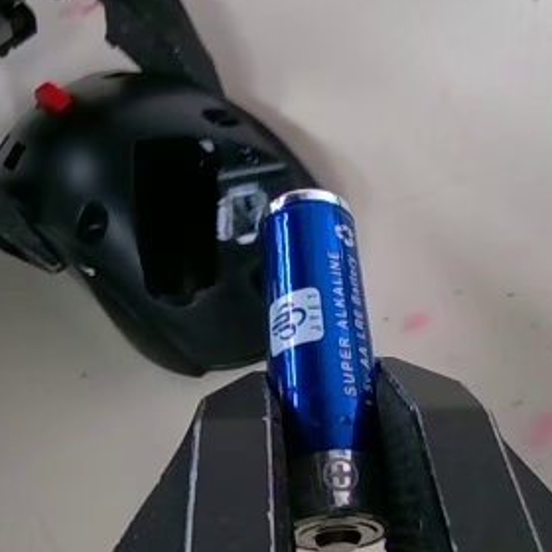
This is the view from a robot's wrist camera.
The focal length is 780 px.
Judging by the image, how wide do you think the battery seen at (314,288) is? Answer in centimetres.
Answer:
1.3 cm
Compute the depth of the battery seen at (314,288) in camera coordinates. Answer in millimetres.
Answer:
101 mm
